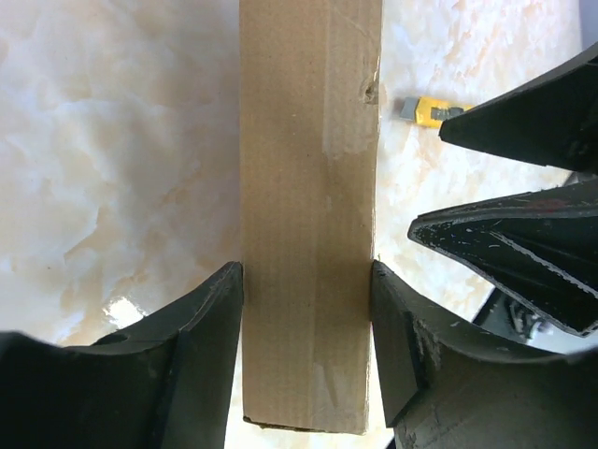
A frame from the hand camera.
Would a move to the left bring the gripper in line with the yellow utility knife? No.
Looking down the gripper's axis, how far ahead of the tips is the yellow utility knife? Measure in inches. 7.2
